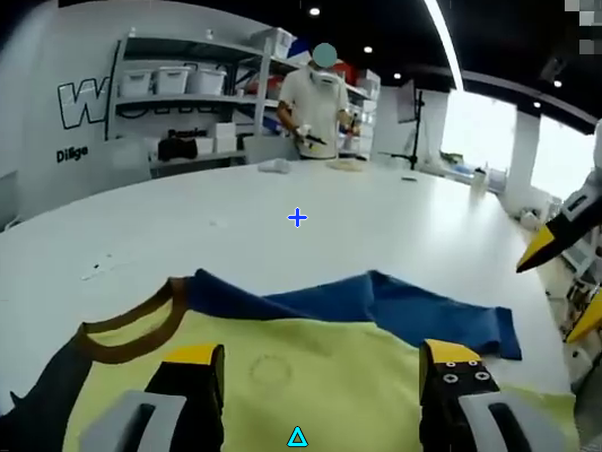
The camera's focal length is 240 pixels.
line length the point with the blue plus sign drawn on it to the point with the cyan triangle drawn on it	15.8 inches
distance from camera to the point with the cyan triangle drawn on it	4.1 inches
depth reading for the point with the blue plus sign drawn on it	18.9 inches
